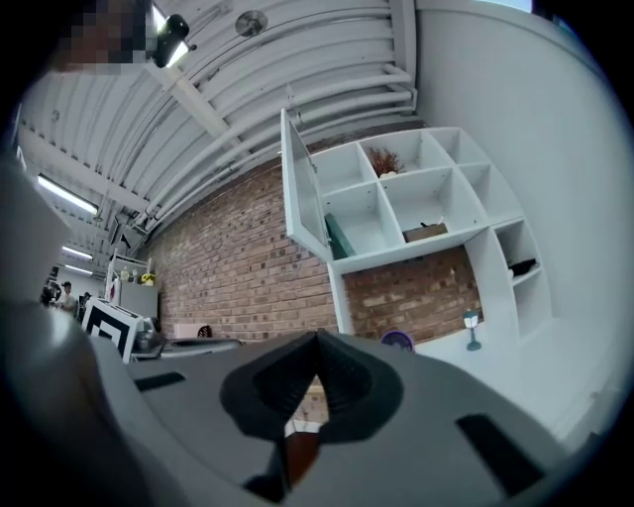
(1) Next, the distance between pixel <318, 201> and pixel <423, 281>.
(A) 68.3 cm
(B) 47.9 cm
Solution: A
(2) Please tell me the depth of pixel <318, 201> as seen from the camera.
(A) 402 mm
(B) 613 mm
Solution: B
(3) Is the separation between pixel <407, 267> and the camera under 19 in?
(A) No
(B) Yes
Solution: A
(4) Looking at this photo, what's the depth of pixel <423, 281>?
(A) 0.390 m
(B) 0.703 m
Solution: B
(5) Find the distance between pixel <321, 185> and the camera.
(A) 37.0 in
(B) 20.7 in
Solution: A
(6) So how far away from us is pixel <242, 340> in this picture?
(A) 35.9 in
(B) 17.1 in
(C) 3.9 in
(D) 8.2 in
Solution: A
